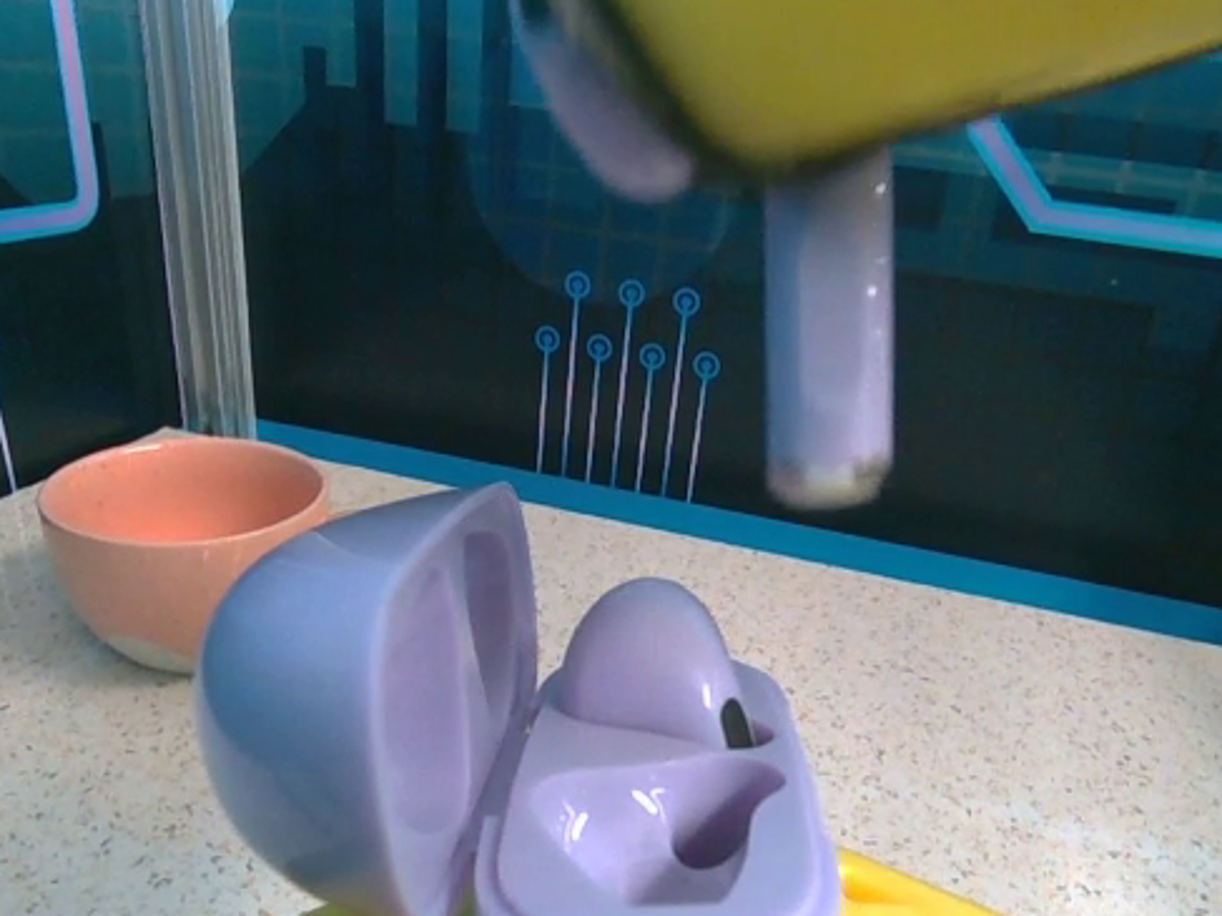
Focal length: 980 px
### Which of these two is further from the camera: the hinged lid at (365, 683), the lilac earbud at (648, 668)?
a. the hinged lid b. the lilac earbud
b

### Which one is closer to the lens, the lilac charging case at (621, 809) or the peach cup at (156, 520), in this image?
a. the lilac charging case b. the peach cup
a

### Is the lilac earbud at (648, 668)'s width under 0.92 in?
a. No b. Yes
b

